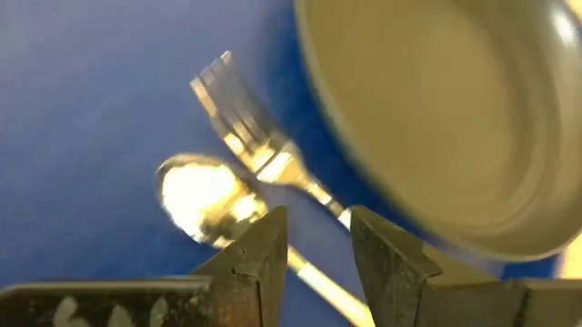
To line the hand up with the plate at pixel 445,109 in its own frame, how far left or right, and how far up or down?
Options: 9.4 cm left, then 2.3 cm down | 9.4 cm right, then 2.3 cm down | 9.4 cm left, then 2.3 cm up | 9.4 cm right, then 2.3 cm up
9.4 cm right, then 2.3 cm up
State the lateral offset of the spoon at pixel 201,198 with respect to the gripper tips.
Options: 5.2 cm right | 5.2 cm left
5.2 cm left
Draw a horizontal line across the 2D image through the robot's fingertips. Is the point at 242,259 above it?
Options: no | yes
no
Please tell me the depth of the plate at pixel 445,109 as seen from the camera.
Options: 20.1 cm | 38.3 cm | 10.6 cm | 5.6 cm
20.1 cm
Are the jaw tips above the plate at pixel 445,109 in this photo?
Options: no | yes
no
